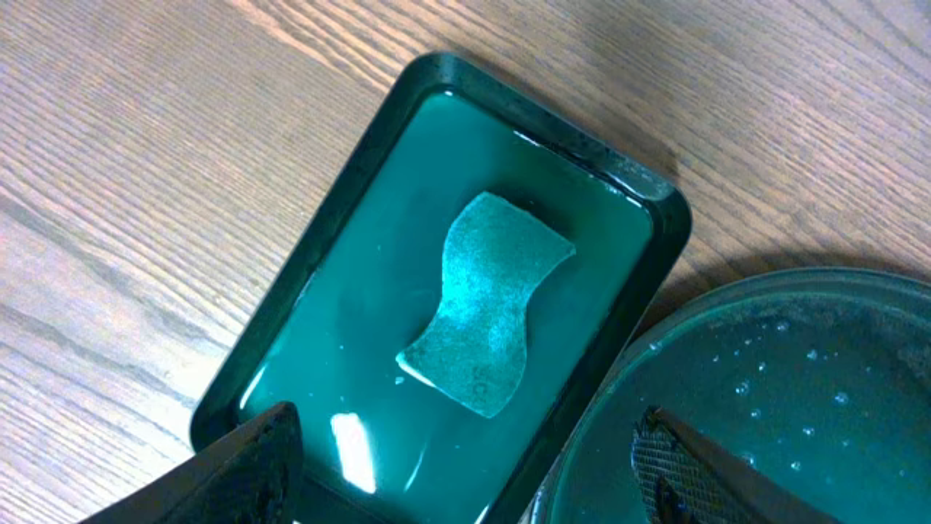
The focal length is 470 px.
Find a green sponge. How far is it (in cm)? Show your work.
Pixel: (502, 248)
Endpoints: (447, 394), (523, 212)
Size in pixels = sqrt((523 - 447)**2 + (394 - 212)**2) = 197 px
True size ~ 11.9 cm
Distance from the camera = focal length * true size / size in pixels = 470 * 11.9 / 197 = 28.4 cm
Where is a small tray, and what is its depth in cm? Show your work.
Pixel: (463, 139)
Endpoints: (300, 240), (582, 411)
Size in pixels = sqrt((582 - 300)**2 + (411 - 240)**2) = 330 px
True size ~ 19.3 cm
Distance from the camera = focal length * true size / size in pixels = 470 * 19.3 / 330 = 27.5 cm
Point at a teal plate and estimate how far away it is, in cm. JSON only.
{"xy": [787, 363], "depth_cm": 29.8}
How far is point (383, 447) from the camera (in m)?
0.30
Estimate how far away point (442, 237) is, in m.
0.30
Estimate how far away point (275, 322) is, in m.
0.29
